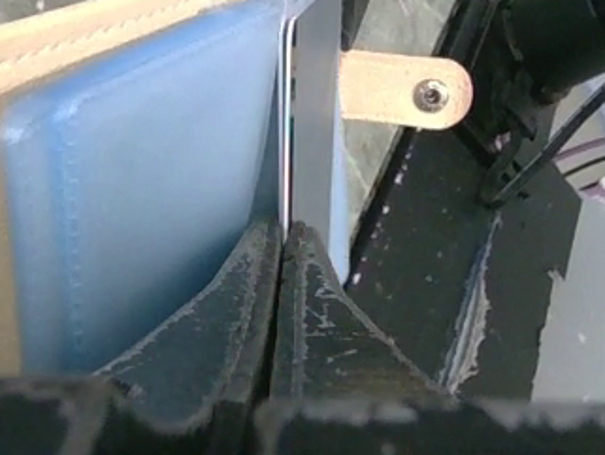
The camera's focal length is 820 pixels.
Range to the point at (489, 272), in cm? Just the number. 39.5
Which of these is closer to the viewer: the point at (449, 99) or the point at (38, 97)? point at (38, 97)
For this image, is the point at (117, 191) less than 5 centimeters away from the camera? Nope
